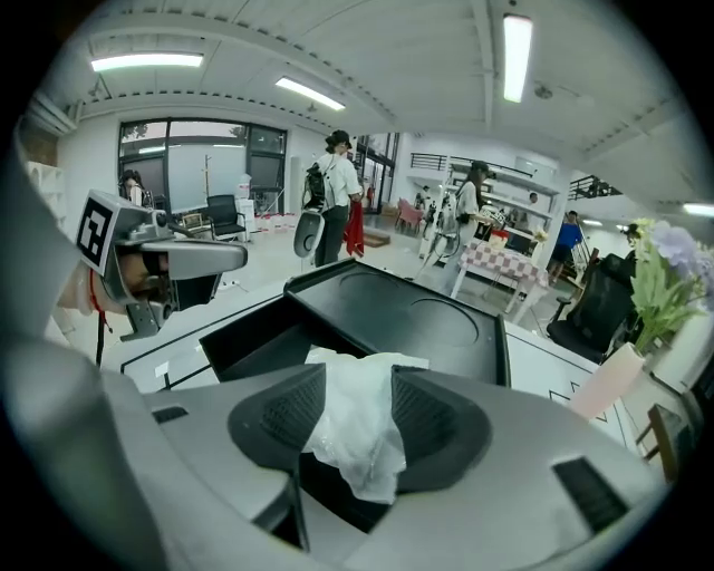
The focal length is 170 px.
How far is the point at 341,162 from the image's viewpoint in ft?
4.238

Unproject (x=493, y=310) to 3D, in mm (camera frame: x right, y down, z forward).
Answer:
(1831, 387, 1870)

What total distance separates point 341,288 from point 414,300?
92mm

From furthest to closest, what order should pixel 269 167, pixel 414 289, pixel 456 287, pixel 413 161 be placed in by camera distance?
pixel 413 161, pixel 269 167, pixel 456 287, pixel 414 289

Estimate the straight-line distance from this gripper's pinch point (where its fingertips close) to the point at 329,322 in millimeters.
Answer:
55

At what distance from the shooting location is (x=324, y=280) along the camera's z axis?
0.224 meters

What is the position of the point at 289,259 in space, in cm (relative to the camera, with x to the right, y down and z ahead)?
(-108.6, -36.3, 261.3)

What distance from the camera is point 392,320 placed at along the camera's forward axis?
168mm

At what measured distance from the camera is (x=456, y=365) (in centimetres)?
12.2

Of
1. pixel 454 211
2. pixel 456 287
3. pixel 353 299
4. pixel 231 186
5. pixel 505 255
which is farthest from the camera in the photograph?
pixel 231 186

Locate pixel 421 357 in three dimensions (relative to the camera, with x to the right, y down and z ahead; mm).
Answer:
(54, 64, 129)

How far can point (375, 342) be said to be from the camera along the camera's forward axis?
140 millimetres

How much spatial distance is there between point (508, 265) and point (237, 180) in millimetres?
4890

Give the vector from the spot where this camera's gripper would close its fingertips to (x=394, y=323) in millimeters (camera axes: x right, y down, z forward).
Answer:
(45, -10, 58)

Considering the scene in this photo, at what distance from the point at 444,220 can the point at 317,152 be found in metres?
4.000

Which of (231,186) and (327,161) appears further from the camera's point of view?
(231,186)

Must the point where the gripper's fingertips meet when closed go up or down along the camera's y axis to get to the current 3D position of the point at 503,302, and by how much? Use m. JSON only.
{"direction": "down", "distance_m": 0.266}

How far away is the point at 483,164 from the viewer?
1.222 m

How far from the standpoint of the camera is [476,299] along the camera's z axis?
2074 millimetres

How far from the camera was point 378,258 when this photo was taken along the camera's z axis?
298.9 cm

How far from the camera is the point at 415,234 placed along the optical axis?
470.5cm

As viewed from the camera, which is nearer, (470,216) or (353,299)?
(353,299)

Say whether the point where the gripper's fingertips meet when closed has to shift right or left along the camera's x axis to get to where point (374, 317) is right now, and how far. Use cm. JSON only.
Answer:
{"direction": "right", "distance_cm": 2.5}

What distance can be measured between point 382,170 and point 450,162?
3.679 meters

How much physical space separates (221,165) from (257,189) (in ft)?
3.273

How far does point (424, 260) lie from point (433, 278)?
2.252 feet

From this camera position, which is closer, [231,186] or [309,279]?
[309,279]
